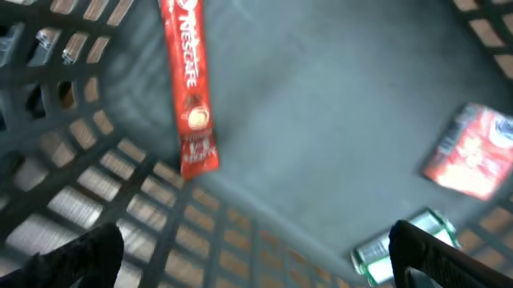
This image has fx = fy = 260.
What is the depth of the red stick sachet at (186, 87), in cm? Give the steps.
Physical size ≈ 2.6 cm
Opposite edges: (172, 90), (208, 85)
Size in the image = √((208 - 172)² + (90 - 85)²) = 36 px
Distance = focal length · physical size / size in the image = 260 · 2.6 / 36 = 18.8 cm
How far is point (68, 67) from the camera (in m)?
0.15
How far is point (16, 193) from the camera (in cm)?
11.8
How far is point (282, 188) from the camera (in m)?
0.25
